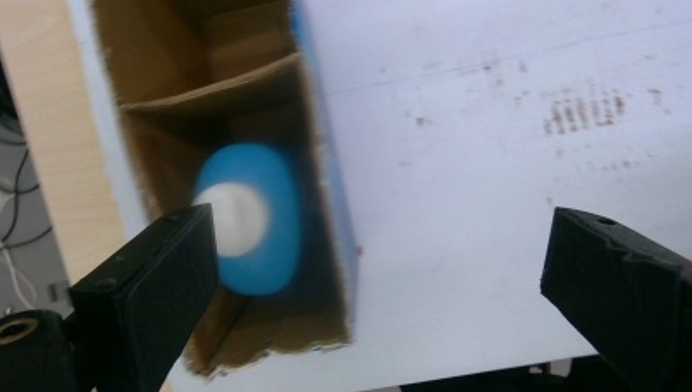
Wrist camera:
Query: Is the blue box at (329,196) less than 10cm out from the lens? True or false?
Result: False.
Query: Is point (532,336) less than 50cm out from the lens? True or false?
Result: True.
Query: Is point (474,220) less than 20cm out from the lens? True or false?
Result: False.
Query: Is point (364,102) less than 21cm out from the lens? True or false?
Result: False.
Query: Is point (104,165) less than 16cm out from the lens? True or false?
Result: False.
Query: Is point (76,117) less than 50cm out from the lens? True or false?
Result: True.
